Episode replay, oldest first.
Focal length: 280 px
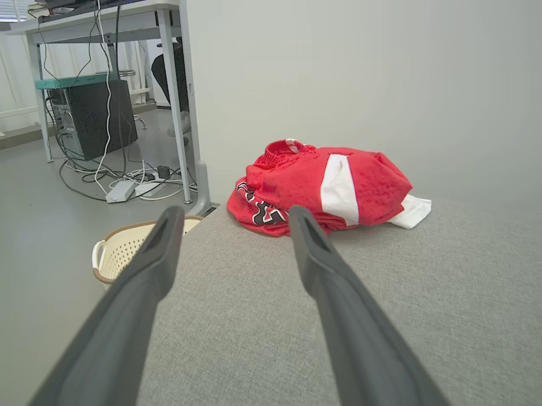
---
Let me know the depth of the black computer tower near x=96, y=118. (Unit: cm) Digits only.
165.4

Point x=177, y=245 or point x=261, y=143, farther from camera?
point x=261, y=143

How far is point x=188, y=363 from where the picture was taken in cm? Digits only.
22.0

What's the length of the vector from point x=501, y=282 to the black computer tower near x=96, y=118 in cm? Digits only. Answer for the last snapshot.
203.3

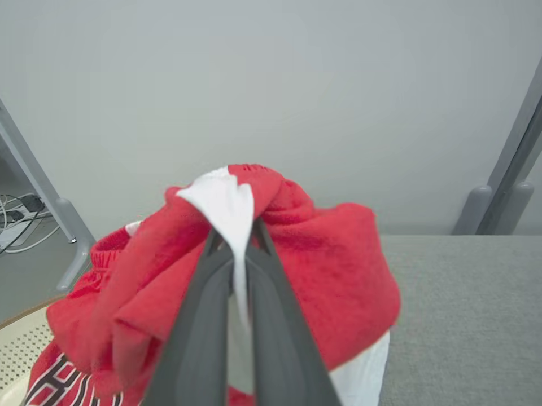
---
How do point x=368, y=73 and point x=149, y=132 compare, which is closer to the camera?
point x=368, y=73

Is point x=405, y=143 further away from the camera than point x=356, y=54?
yep

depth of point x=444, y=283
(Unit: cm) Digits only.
27.3

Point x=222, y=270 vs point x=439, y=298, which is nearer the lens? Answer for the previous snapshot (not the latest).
point x=439, y=298

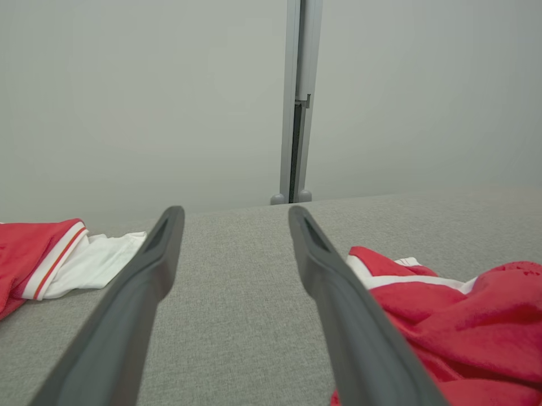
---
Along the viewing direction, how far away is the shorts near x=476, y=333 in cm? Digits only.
20.1

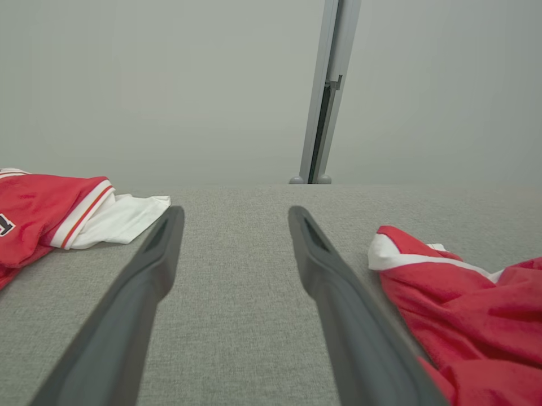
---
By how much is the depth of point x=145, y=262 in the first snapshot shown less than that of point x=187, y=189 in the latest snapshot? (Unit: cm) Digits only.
32.1

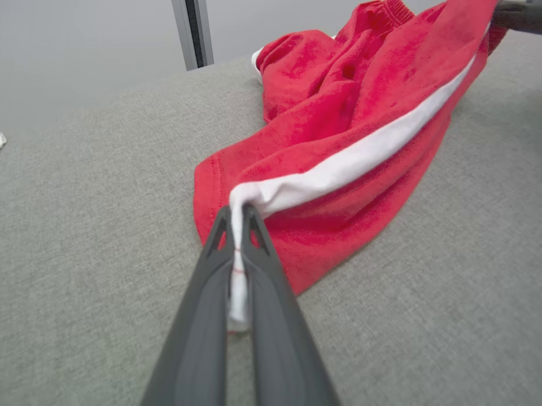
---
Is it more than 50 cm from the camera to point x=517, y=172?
nope

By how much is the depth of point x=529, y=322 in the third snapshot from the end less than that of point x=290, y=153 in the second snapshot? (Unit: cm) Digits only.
34.1

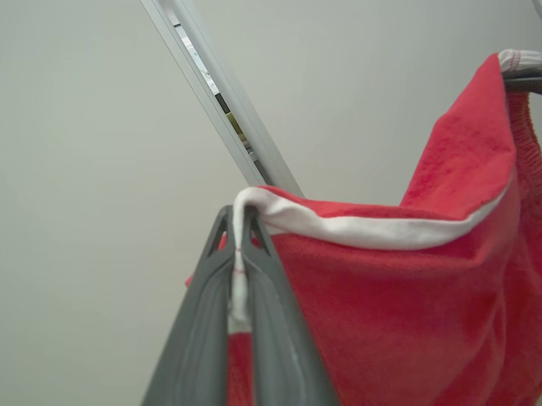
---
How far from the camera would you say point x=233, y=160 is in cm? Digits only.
45.1

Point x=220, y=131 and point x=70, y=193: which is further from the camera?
point x=220, y=131

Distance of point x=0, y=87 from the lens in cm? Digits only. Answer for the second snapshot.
47.7

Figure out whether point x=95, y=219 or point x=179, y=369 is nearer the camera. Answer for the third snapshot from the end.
point x=179, y=369

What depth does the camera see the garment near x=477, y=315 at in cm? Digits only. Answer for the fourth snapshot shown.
19.3

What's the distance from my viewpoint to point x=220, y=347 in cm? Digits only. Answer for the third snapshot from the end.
19.0

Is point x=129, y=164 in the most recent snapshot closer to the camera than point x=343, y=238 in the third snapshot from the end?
nope

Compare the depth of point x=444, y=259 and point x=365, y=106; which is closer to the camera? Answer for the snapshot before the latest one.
point x=444, y=259

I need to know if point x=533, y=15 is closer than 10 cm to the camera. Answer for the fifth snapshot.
nope

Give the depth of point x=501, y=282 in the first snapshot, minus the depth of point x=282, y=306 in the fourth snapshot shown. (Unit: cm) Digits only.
6.3

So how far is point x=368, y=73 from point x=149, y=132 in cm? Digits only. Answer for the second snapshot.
41.6

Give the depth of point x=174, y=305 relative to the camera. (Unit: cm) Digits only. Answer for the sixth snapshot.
38.7

